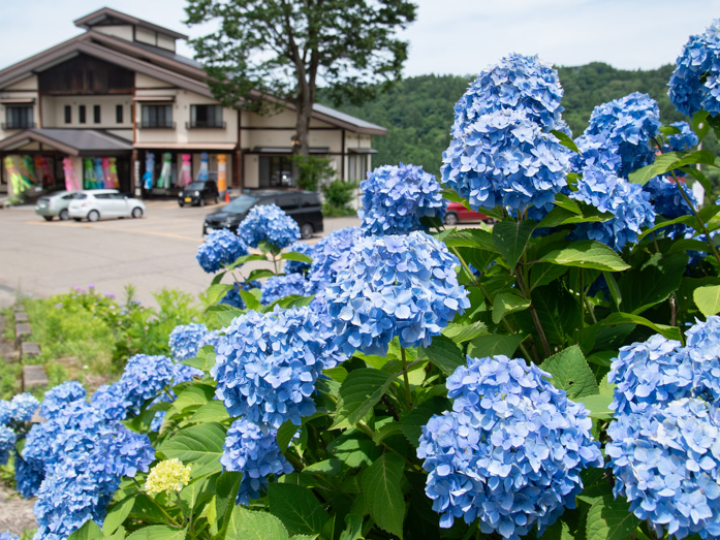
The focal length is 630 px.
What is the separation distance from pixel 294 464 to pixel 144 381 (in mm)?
1068

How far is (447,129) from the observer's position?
6.90 ft

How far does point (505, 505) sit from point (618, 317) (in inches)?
26.3

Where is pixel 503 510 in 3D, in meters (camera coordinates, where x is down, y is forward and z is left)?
(0.45, 1.19, -0.27)

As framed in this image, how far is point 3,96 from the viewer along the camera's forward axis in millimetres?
34280

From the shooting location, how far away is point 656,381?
44.7 inches

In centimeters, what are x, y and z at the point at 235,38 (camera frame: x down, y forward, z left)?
(-1063, 2856, 574)

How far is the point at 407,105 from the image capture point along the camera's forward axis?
67.3 ft

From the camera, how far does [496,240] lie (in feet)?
5.29

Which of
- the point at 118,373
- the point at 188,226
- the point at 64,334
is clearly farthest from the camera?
the point at 188,226

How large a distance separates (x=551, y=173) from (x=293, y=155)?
96.6ft

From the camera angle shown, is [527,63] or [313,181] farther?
[313,181]

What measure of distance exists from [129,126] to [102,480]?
1375 inches

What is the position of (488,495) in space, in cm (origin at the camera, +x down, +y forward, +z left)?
(43, 121, -24)

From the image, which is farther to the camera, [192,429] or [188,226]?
[188,226]

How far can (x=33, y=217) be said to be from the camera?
1092 inches

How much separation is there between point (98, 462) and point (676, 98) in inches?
94.2

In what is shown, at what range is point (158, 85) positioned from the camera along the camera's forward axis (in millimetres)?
31929

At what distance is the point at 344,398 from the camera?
4.61 feet

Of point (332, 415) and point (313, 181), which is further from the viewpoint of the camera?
point (313, 181)

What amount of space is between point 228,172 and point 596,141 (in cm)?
3206

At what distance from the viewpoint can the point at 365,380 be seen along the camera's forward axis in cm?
145

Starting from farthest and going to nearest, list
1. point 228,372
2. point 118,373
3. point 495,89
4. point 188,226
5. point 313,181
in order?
point 313,181
point 188,226
point 118,373
point 495,89
point 228,372
